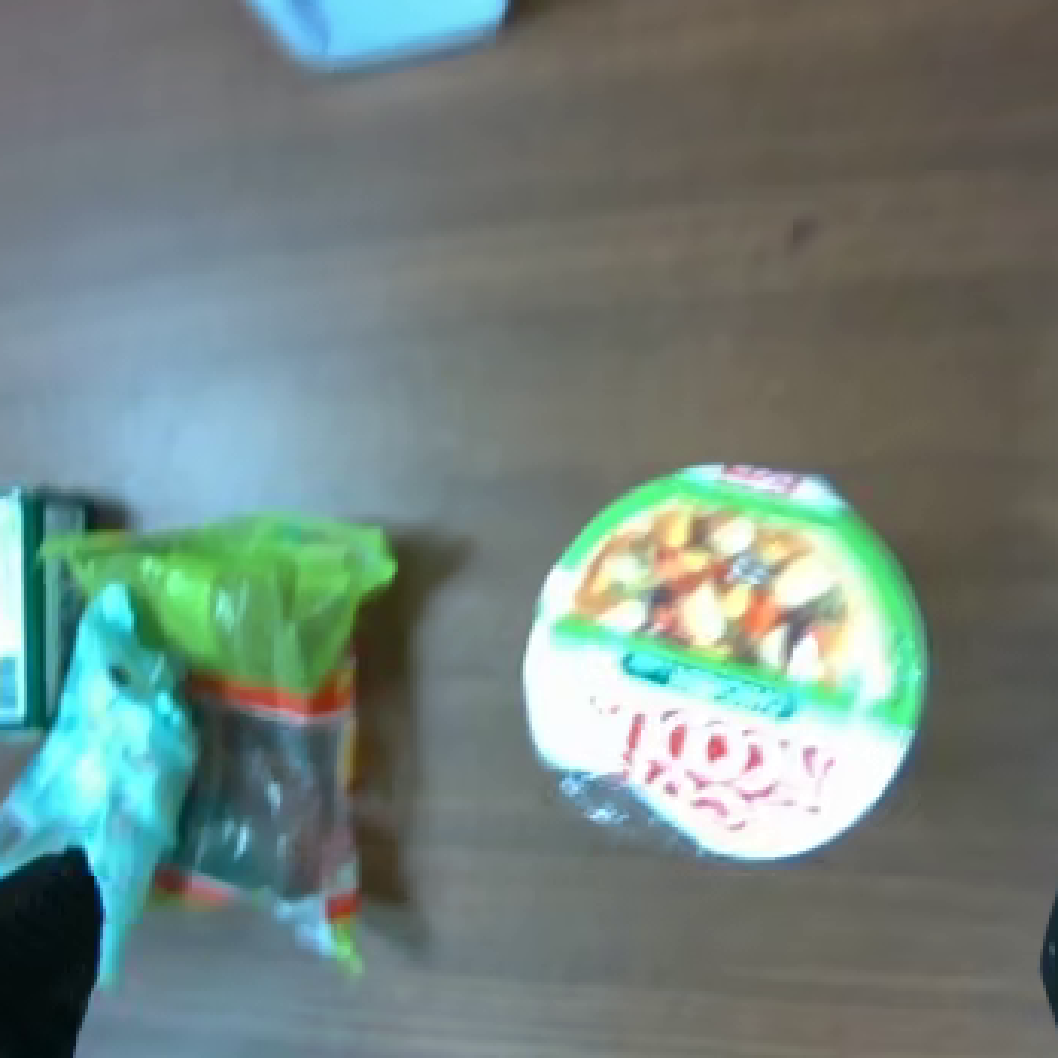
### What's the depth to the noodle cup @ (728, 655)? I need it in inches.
9.3 inches.

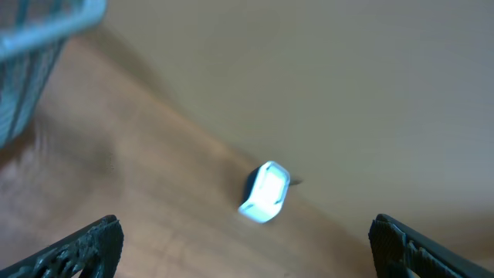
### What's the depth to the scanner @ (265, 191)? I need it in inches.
23.9 inches.

